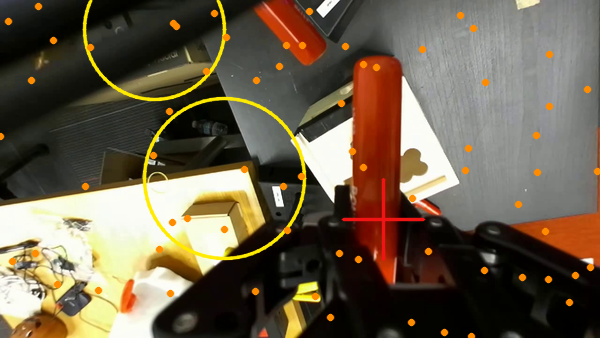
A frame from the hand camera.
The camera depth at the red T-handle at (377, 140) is 14.0cm.
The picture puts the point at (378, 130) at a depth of 14.0cm.
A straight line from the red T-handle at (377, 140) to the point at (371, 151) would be 0.5cm long.
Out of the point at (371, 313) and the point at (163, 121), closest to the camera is the point at (371, 313).
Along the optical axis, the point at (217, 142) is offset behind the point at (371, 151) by 117.2cm.
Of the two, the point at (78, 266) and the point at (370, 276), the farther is the point at (78, 266).
